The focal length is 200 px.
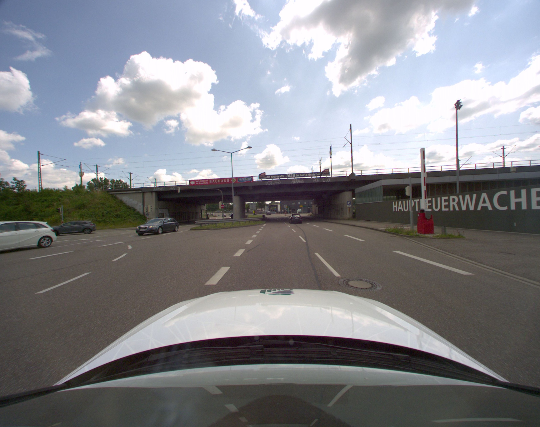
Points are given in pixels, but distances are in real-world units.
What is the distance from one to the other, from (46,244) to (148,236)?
5923mm

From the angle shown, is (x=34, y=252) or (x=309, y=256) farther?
(x=34, y=252)

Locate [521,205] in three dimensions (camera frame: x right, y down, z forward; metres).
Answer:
(12.66, -0.32, 10.31)

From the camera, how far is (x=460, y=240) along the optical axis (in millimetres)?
9407

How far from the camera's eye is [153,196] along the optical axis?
124ft

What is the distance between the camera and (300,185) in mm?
36326

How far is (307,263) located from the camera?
619cm

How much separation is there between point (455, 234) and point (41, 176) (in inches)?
2504

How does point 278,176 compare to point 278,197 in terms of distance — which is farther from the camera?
point 278,197

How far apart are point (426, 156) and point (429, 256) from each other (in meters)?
7.45

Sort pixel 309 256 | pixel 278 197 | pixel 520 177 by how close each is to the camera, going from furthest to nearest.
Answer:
pixel 278 197, pixel 520 177, pixel 309 256

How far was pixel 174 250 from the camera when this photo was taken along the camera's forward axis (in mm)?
9021

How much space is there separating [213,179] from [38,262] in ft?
98.7

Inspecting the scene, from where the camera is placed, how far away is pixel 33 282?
4.74m

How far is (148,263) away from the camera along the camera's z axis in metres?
6.68

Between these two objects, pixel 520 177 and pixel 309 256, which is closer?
pixel 309 256

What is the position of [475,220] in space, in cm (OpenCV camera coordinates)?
(1276, 52, 1277)

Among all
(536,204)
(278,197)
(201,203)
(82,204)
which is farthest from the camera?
(201,203)

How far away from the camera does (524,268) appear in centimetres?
508

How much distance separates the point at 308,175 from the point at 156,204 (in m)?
29.0

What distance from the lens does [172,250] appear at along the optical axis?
8.99m

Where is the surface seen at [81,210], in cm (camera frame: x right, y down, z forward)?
(-3108, -35, 3270)

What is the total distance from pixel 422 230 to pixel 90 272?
14.9 metres
